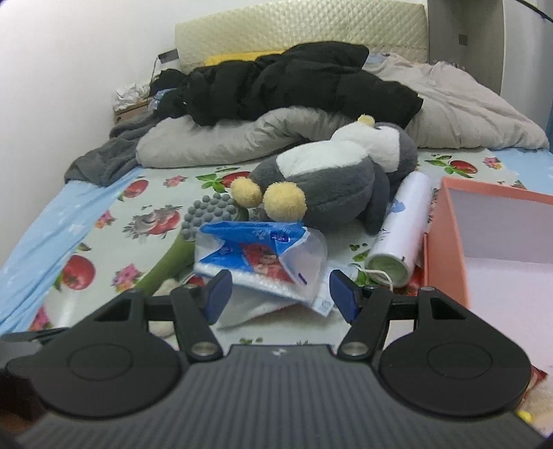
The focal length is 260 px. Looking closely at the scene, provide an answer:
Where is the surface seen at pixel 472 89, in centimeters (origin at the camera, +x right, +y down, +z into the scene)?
(73.9, -48.0, 68.8)

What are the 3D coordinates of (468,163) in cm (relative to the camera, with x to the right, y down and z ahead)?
(43.1, -11.8, 46.6)

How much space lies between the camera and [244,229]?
0.265 metres

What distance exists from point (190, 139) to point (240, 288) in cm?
47.9

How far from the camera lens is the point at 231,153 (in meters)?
0.555

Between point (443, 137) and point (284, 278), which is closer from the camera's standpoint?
point (284, 278)

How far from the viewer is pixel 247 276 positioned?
26.1 centimetres

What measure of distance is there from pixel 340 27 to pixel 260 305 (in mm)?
1790

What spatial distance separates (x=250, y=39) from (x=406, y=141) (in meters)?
1.588

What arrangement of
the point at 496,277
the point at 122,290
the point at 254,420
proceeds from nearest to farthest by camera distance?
the point at 254,420 → the point at 496,277 → the point at 122,290

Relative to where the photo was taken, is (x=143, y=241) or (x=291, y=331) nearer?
(x=291, y=331)

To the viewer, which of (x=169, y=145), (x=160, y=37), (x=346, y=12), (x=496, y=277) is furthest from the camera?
(x=160, y=37)

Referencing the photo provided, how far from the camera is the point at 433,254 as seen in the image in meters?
0.244

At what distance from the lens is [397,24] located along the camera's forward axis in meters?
1.267

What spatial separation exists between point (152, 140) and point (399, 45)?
1693mm

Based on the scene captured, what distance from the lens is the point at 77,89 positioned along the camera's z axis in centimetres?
107.8

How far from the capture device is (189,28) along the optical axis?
141.3cm

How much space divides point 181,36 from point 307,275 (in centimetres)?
198.0

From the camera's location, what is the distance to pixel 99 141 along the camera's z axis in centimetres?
136.1

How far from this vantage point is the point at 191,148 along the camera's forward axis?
1.918 ft

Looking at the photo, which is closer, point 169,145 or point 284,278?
point 284,278

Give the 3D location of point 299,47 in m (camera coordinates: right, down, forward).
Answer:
(0.066, -0.593, 0.767)
